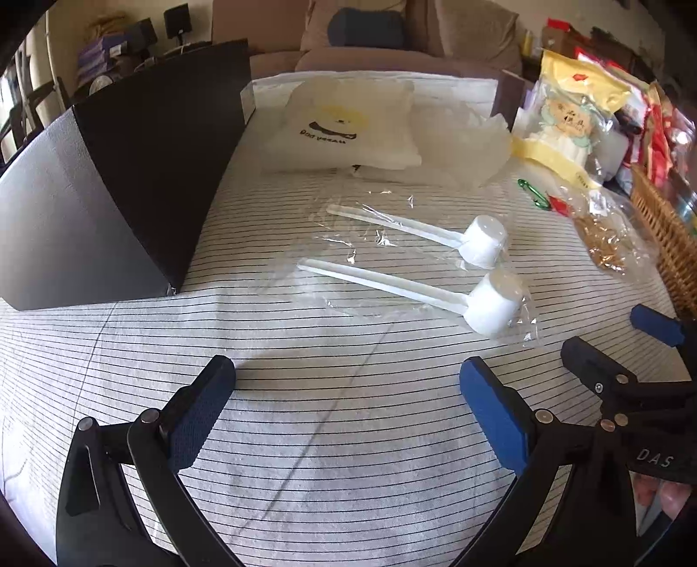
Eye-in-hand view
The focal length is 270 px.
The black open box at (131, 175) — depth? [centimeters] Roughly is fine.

The camera is 8cm from the black open box at (131, 175).

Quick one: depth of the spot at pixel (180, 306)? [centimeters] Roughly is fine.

Estimated at 13cm.

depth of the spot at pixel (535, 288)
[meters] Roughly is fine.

0.14m or so.

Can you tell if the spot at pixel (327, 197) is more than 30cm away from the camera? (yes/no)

No.

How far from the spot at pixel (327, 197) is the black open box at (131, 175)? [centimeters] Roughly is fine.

roughly 13cm

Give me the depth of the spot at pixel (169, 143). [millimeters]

Depth: 110mm.

